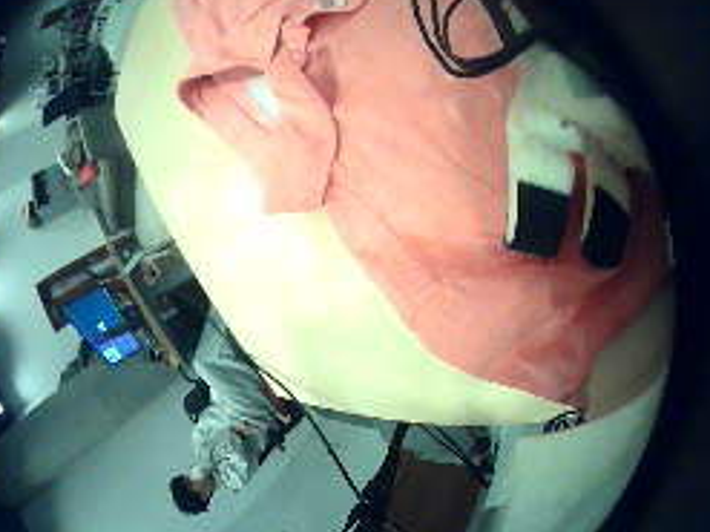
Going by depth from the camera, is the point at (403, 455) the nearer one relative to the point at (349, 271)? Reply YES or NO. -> NO
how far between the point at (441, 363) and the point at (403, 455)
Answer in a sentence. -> From the point at (441, 363) to the point at (403, 455) it is 58.8 inches.
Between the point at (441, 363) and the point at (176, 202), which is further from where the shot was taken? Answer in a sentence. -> Between the point at (441, 363) and the point at (176, 202), the one that lies farther from the camera is the point at (176, 202).
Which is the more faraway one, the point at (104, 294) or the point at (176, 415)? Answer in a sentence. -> Of the pair the point at (104, 294) and the point at (176, 415), the one farther out is the point at (176, 415).
